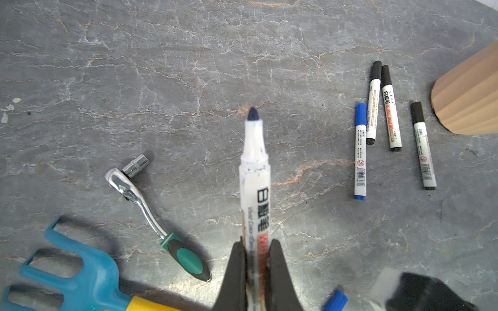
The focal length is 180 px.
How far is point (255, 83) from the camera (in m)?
0.253
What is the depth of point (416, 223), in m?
0.267
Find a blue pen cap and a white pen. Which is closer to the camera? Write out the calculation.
Blue pen cap: at (362, 106), depth: about 27.0 cm
White pen: at (255, 166), depth: about 6.8 cm
Depths: 6.8 < 27.0
Answer: white pen
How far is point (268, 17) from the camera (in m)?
0.277
